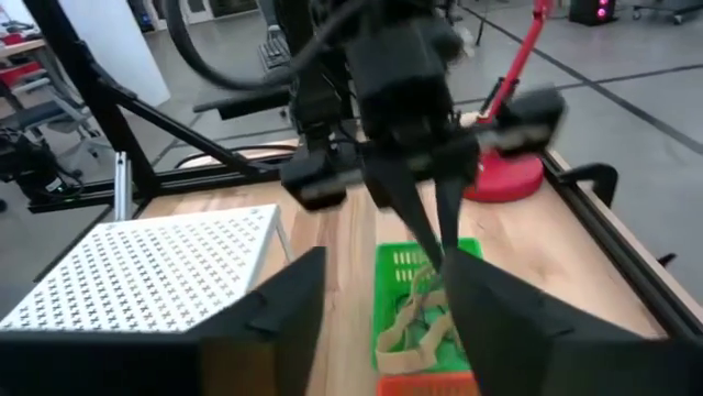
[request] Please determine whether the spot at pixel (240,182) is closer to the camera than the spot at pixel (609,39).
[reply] Yes.
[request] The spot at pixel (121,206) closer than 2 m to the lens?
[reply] Yes.
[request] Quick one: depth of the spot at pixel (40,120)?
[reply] 2.896 m.
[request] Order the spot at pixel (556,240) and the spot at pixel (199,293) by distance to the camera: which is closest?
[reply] The spot at pixel (199,293).
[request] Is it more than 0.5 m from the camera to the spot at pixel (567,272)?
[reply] No.
